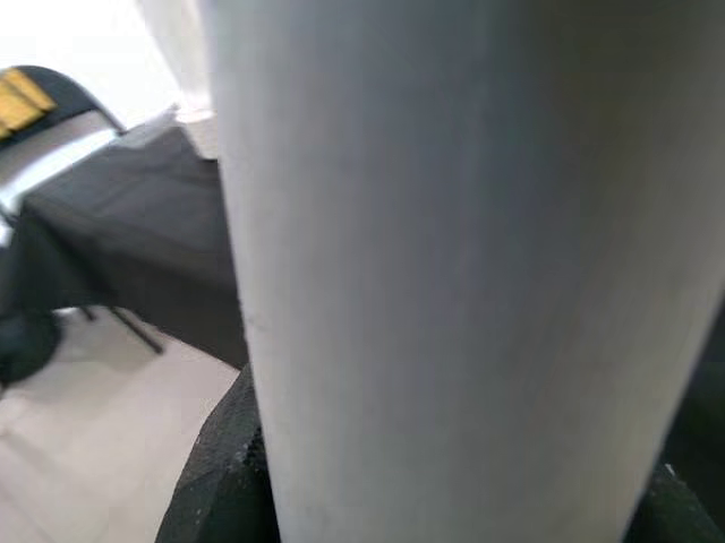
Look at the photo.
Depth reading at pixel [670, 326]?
about 51 millimetres
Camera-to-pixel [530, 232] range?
about 45 millimetres
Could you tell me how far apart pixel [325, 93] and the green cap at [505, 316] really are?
I can't find the green cap in this picture.
